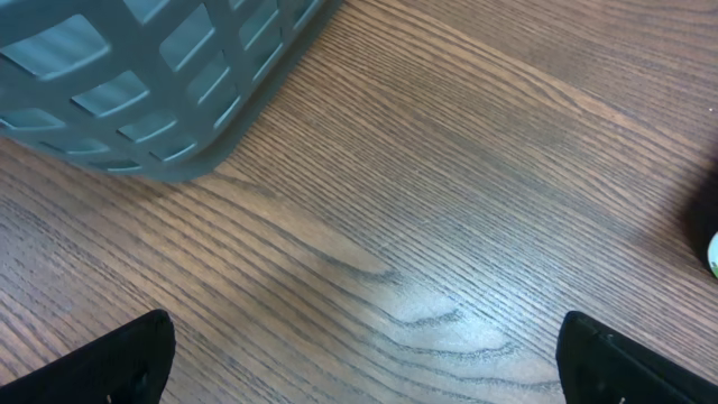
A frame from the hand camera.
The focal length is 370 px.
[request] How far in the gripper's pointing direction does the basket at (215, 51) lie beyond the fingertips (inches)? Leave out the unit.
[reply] 2.9
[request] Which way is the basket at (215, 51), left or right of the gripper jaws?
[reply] left
